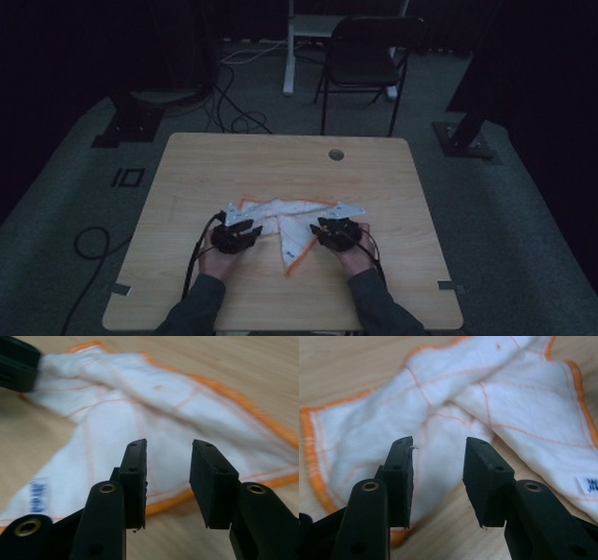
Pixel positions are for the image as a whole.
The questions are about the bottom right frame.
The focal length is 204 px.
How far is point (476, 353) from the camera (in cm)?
15.9
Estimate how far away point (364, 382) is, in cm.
18.6
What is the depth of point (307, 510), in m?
0.122
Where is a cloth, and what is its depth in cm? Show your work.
Location: (447, 415)
Edge pixels: (303, 431), (595, 430)
Size in the image = sqrt((595 - 303)^2 + (431 - 430)^2) = 292 px
Actual size: about 23.4 cm
Distance from the camera = focal length * actual size / size in the image = 204 * 23.4 / 292 = 16.3 cm
